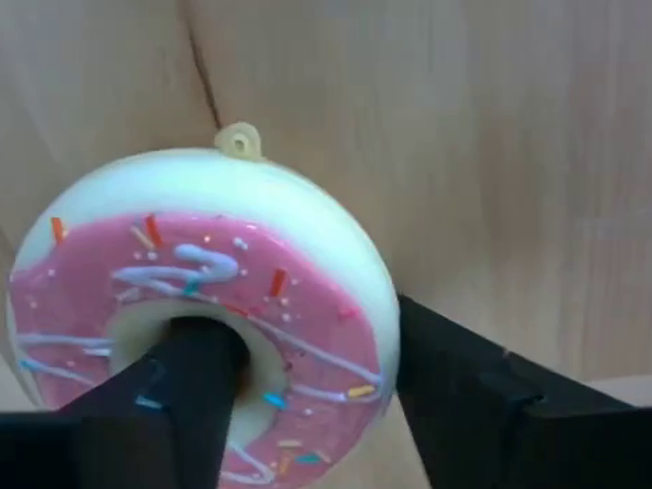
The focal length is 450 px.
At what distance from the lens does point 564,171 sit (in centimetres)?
9.2

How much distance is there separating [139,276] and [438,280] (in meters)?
0.06

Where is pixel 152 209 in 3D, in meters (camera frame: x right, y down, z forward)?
(-0.029, -0.006, 0.074)

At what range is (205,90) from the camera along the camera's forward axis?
3.40 inches

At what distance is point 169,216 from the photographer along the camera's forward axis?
0.07 metres

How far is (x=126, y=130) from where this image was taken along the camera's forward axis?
0.09 m

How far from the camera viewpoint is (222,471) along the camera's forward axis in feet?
0.32

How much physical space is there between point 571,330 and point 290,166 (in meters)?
0.07

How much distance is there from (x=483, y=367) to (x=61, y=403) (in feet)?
0.28

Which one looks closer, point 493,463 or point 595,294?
point 493,463

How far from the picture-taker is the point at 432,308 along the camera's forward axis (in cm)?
10.6

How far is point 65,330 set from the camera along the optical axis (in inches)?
3.26

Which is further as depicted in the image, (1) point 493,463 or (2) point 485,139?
(2) point 485,139

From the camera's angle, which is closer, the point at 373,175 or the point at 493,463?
the point at 493,463

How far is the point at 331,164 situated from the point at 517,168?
1.41 inches

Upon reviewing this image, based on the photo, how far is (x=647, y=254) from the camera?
3.90 inches

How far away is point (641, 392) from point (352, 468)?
75 mm

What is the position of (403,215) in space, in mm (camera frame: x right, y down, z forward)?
(16, -6, 97)

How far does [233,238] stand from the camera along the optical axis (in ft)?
0.24

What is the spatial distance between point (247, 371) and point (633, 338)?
87 millimetres

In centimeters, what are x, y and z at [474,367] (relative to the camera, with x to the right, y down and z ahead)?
(2.3, 1.9, 7.3)
